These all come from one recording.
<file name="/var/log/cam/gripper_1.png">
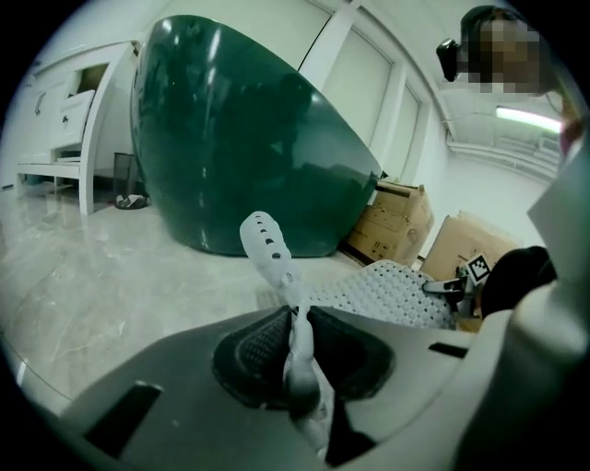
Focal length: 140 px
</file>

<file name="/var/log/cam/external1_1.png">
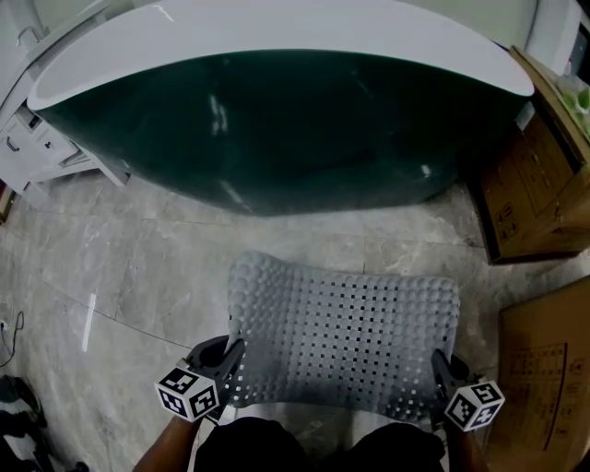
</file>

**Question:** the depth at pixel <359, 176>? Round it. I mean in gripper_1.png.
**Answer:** 50 cm

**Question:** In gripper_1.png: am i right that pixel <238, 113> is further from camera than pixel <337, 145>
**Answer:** no

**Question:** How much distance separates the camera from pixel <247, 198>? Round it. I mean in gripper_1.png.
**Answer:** 35 cm

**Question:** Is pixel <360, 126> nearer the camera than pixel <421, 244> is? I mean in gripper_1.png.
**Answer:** no

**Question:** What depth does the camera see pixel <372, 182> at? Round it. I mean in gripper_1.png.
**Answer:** 59 cm

